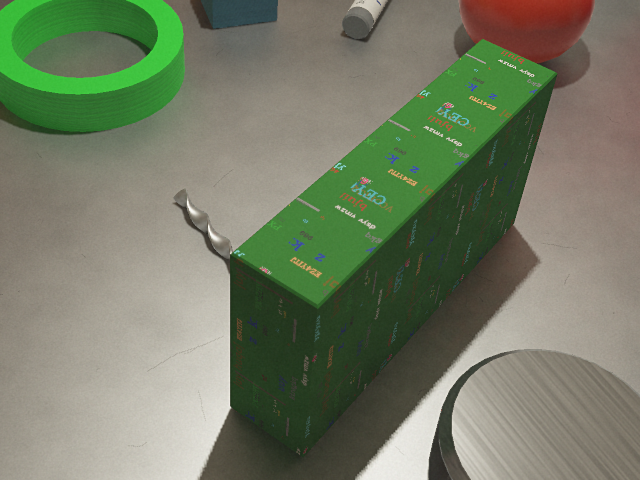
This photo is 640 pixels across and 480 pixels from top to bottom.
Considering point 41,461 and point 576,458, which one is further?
point 41,461

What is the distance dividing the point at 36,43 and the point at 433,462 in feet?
1.094

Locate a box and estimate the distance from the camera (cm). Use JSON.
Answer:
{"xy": [380, 243], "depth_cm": 33.9}

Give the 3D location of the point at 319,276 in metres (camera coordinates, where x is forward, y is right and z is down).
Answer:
(0.327, 0.000, 0.012)

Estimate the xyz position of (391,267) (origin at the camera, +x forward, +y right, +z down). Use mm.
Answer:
(359, 26, 10)

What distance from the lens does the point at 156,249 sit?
0.454 metres

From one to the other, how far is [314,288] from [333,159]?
0.625 feet

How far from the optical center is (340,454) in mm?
385

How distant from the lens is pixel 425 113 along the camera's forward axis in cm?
39.0

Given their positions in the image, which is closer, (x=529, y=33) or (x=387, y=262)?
(x=387, y=262)

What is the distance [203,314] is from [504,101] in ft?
0.509

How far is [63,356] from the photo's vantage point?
1.342ft

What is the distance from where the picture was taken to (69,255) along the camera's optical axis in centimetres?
44.8

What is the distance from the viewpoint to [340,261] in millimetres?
332

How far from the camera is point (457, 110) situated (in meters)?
0.393

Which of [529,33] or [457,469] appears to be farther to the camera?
[529,33]

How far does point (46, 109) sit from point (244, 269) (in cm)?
21.4

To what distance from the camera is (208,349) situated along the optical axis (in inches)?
16.39
